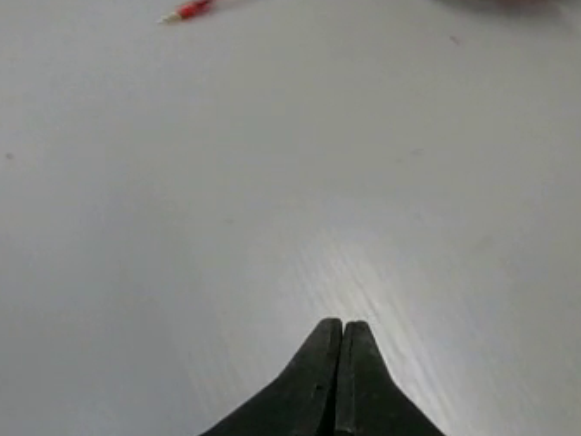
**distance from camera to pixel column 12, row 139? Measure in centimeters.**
Approx. 43.6 centimeters

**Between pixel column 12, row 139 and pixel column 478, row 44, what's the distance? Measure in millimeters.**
Approx. 285 millimeters

